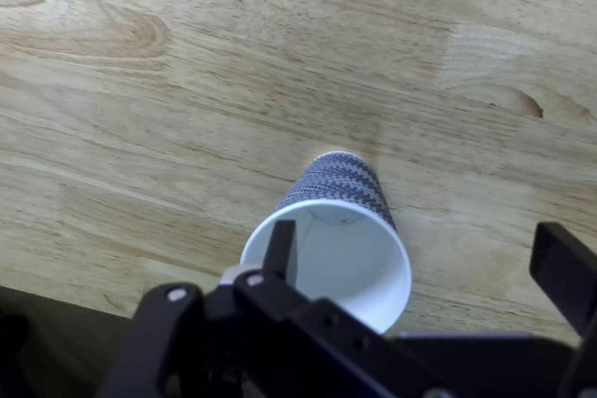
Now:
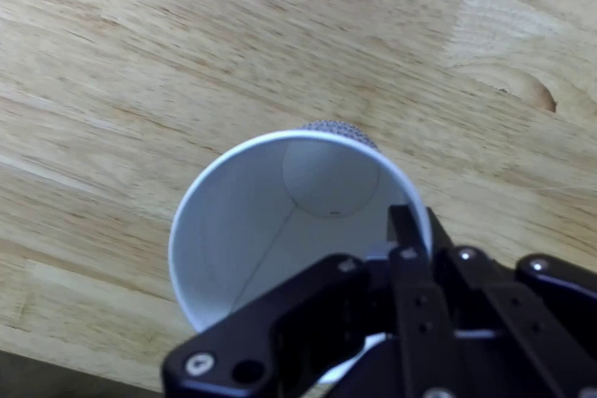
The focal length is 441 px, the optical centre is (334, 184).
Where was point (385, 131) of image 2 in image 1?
[393, 147]
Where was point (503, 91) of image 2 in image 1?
[492, 104]
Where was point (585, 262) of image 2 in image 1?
[582, 241]
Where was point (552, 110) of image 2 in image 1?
[539, 116]
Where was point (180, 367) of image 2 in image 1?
on the gripper
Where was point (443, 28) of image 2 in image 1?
[434, 59]
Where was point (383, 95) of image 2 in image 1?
[388, 118]
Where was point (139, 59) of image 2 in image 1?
[198, 110]
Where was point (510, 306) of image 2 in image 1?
on the gripper
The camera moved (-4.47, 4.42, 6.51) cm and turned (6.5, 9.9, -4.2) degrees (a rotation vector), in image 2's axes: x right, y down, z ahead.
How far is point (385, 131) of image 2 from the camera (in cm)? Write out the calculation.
Same point in image 1: (393, 147)
Lens distortion: small
Corrected for the turn = (393, 147) rotated by (-6.5, -9.9, 4.2) degrees = (317, 199)
Shift in x = 317 - 385 = -68 px
Pixels from centre = 317 - 334 = -17 px
Depth = (focal length × move right - pixels from centre × move ahead) / shift = (441 × (-4.47) - (-17) × 6.51) / (-68) = (-1971.27 - (-110.67)) / (-68) = -1860.6 / (-68) = 27.4 cm
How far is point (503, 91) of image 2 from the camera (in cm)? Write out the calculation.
Same point in image 1: (492, 104)
Lens distortion: small
Corrected for the turn = (492, 104) rotated by (-6.5, -9.9, 4.2) degrees = (412, 166)
Shift in x = 412 - 503 = -91 px
Pixels from centre = 412 - 334 = 78 px
Depth = (focal length × move right - pixels from centre × move ahead) / shift = (441 × (-4.47) - 78 × 6.51) / (-91) = (-1971.27 - 507.78) / (-91) = -2479.05 / (-91) = 27.2 cm
